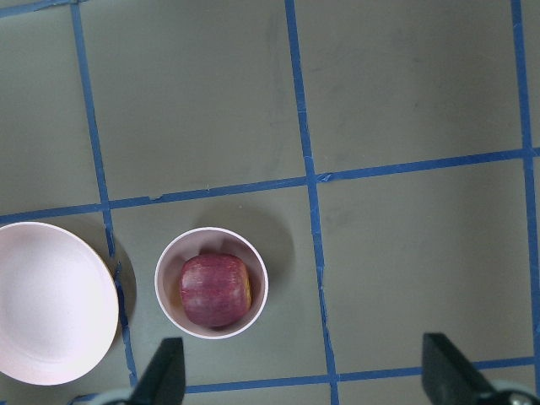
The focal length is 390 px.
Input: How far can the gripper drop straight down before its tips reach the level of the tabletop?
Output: I'd estimate 292 mm.
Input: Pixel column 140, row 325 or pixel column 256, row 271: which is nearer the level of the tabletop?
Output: It's pixel column 140, row 325.
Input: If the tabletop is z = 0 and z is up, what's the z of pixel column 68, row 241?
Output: It's 19 mm up.
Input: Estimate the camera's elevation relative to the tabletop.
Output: It's 446 mm up.
